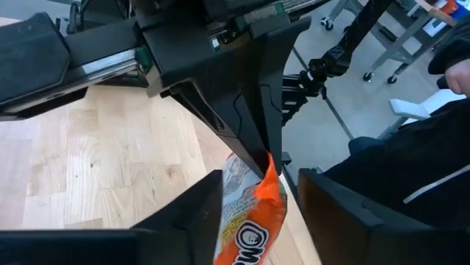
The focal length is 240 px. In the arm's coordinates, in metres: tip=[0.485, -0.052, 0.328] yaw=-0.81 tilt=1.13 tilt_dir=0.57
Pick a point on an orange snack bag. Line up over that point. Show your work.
Orange snack bag: pixel (253, 229)
Where the gripper would land: (258, 176)
Gap right in the picture ≈ 0.004 m
Gap up in the picture ≈ -0.018 m
Picture right, in the arm's axes = (cos(yaw), sin(yaw)) = (cos(-0.81), sin(-0.81)) = (0.689, -0.724)
Picture up, in the arm's axes = (-sin(yaw), cos(yaw)) = (0.724, 0.689)
Move = gap right * picture right + gap up * picture up = 0.004 * (0.689, -0.724) + (-0.018) * (0.724, 0.689) = (-0.010, -0.015) m
Target = tip + move = (0.485, -0.052) + (-0.010, -0.015) = (0.475, -0.067) m
Distance to move = sqrt((-0.010)^2 + (-0.015)^2) = 0.018 m
Lined up before moving (within 0.02 m)? 0.018 < 0.02, so yes
